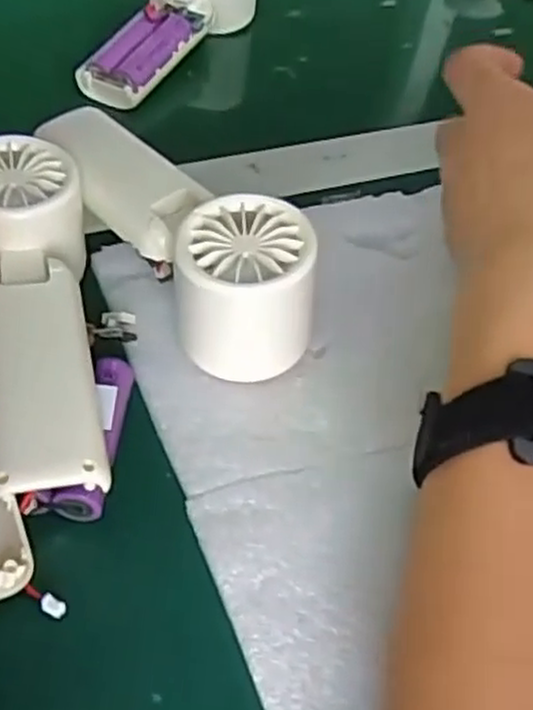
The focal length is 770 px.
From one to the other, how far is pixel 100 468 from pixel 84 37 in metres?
0.495

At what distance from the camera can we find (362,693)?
24.4cm

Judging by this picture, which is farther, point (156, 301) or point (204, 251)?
point (156, 301)

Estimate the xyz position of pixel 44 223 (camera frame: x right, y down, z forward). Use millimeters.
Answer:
(-91, -54, 315)

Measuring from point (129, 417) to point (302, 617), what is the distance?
10.7 centimetres

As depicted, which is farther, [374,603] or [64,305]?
[64,305]

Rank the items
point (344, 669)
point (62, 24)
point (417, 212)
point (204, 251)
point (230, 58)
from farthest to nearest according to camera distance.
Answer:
point (62, 24), point (230, 58), point (417, 212), point (204, 251), point (344, 669)

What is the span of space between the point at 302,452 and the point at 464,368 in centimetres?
7.5

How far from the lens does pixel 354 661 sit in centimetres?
24.9

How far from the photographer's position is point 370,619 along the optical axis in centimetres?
25.6

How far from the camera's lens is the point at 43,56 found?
26.05 inches

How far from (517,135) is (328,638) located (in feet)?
0.635

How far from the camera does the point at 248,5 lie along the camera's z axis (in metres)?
0.529

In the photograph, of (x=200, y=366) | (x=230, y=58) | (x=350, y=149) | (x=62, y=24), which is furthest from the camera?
(x=62, y=24)

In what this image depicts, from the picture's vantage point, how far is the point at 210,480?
0.286m

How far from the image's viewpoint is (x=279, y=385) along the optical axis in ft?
1.054

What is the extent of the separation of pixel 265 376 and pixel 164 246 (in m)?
0.068

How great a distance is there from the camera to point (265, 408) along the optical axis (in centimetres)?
31.2

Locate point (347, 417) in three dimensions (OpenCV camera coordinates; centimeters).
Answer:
(3.2, 2.5, 31.2)

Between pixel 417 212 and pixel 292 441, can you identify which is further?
pixel 417 212

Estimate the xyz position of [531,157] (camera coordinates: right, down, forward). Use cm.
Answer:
(9.4, -7.0, 28.7)

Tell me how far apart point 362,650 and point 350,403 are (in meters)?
0.101

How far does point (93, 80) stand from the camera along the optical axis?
1.494 feet
